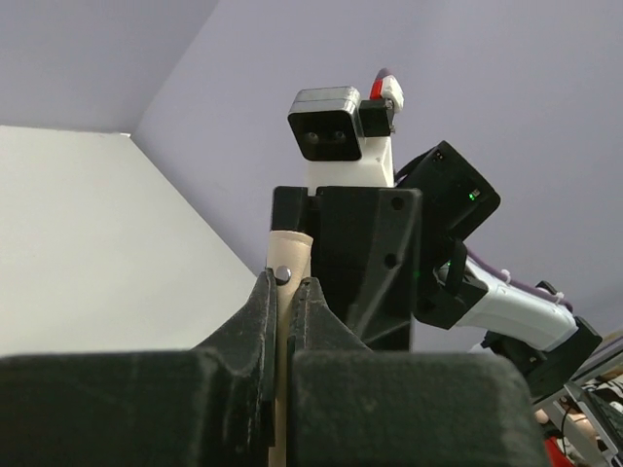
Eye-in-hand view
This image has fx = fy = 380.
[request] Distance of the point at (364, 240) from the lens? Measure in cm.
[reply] Looks like 21.5 cm.
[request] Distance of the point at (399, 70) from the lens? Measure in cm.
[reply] Looks like 72.3 cm.
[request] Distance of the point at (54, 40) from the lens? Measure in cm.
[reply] Looks like 60.5 cm.
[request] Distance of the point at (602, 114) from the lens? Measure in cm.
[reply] Looks like 63.6 cm.
